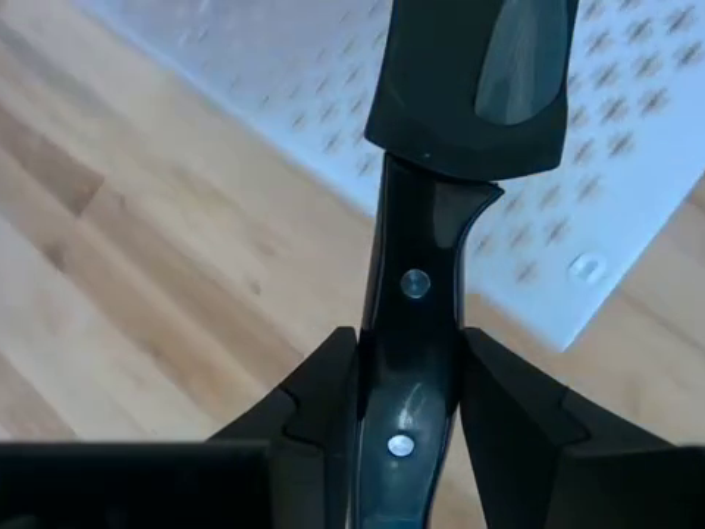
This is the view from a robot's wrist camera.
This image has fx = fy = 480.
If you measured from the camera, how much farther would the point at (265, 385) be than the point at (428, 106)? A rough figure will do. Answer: Around 23 cm, I think.
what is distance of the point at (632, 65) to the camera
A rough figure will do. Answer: 14 cm from the camera.
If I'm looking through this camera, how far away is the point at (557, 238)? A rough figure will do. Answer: It's 15 cm away.
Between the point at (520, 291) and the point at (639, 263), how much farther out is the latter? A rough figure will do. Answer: Roughly 11 cm farther from the camera.
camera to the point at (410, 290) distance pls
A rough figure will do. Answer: The camera is 10 cm from the point at (410, 290).
